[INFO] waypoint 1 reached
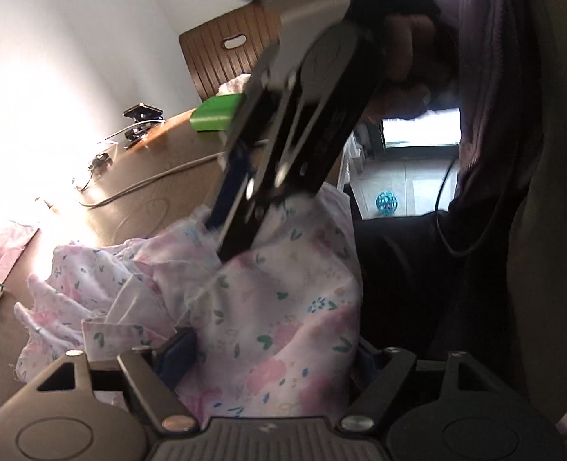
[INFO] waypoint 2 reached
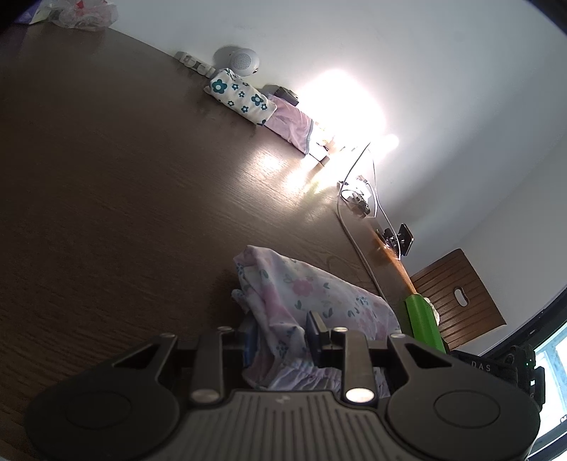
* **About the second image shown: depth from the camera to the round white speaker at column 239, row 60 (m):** 0.569
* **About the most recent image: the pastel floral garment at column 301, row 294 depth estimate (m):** 0.168
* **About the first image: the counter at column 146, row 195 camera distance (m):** 0.364
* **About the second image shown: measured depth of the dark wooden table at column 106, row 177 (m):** 0.162
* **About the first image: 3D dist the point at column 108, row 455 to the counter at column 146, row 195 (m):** 0.363
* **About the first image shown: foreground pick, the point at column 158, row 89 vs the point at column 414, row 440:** point at column 414, row 440
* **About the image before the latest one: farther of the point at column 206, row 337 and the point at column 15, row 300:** point at column 15, row 300
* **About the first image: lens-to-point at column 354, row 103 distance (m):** 0.115
